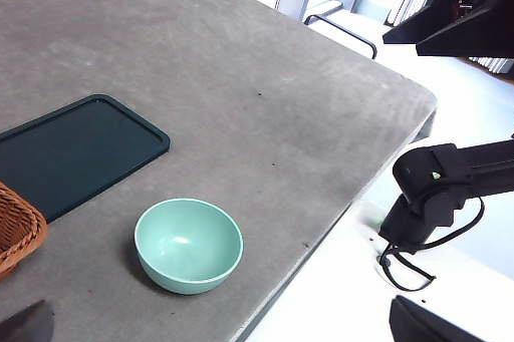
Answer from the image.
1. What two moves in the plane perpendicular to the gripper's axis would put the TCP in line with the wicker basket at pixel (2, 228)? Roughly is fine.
24 centimeters left; 13 centimeters down
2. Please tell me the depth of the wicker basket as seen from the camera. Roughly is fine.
approximately 49 centimeters
